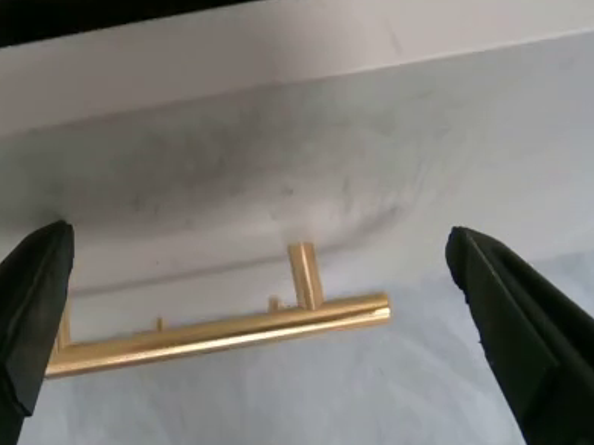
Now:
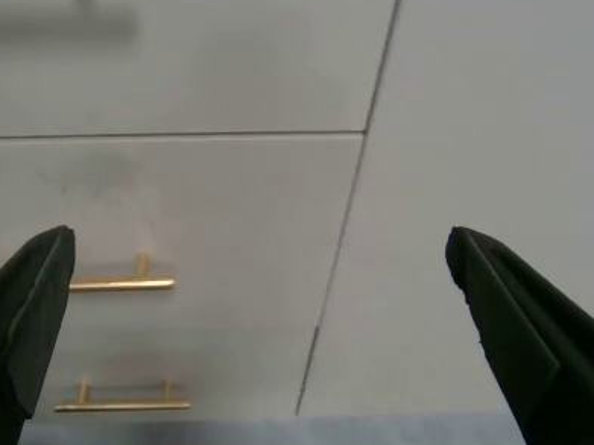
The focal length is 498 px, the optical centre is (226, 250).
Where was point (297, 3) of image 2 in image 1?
out of view
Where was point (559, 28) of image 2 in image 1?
out of view
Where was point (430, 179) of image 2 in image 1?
out of view
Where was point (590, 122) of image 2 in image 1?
out of view
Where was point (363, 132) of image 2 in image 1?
out of view
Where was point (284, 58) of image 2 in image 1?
out of view
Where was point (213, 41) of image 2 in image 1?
out of view
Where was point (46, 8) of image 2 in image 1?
out of view
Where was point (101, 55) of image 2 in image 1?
out of view
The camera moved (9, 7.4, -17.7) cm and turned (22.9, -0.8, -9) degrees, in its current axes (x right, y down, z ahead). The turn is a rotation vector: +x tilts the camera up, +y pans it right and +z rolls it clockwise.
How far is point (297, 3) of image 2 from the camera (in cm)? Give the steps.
Same point in image 1: out of view, so can't triangulate
Estimated depth ≈ 27.8 cm
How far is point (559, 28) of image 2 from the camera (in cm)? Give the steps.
Same point in image 1: out of view, so can't triangulate
Estimated depth ≈ 29.9 cm
